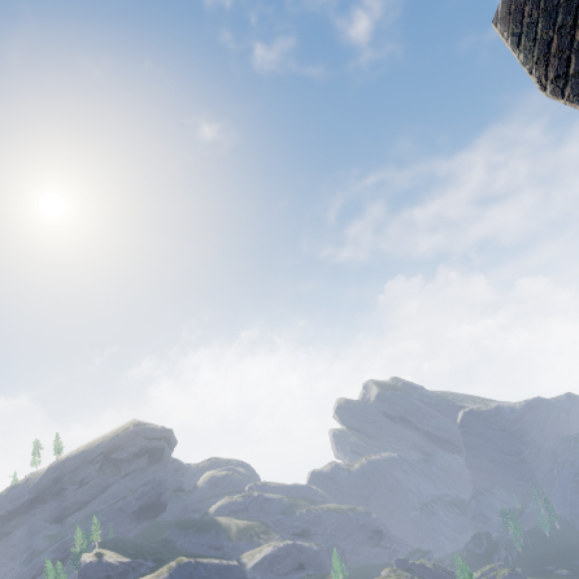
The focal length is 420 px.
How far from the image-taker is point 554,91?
406 centimetres

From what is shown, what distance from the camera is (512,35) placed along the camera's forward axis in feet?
14.4

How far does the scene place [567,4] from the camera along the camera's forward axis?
3.88 metres

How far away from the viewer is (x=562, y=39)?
3.95 meters

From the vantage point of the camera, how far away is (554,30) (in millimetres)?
4006
